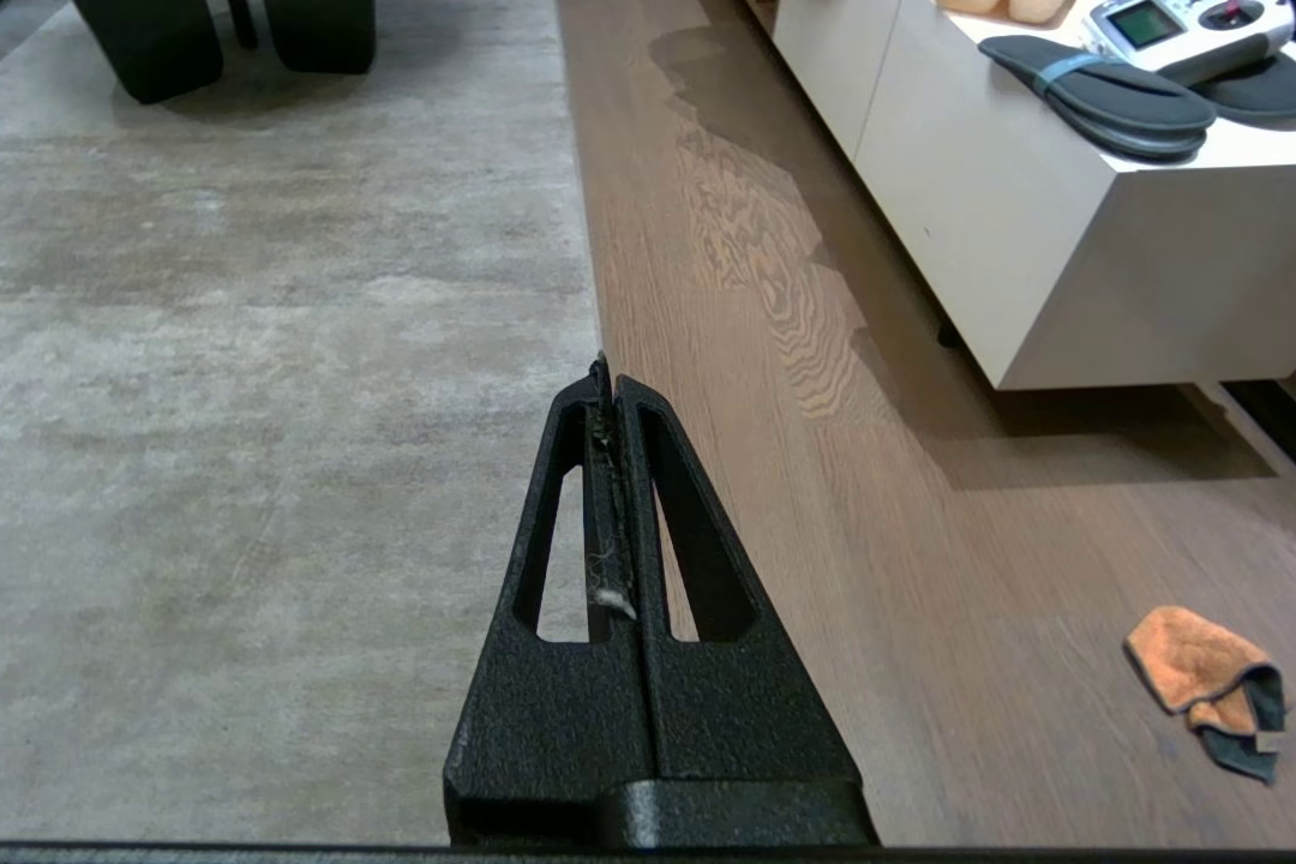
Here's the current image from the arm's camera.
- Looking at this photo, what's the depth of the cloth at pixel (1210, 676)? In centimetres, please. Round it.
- About 78 cm.
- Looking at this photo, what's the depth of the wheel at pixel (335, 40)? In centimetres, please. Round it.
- About 183 cm.
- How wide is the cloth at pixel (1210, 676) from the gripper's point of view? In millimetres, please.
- Approximately 98 mm.
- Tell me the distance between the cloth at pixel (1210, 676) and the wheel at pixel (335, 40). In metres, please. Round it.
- Around 1.98 m, point to point.
